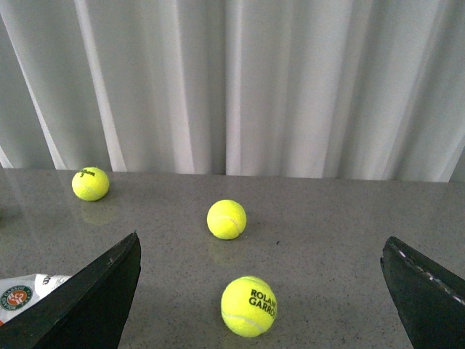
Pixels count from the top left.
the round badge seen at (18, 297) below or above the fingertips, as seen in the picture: below
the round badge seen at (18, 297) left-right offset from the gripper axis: 27.2 cm to the left
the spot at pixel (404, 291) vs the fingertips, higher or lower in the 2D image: lower
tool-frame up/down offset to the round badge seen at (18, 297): 23.4 cm down
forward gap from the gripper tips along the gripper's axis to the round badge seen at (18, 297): 15.5 cm
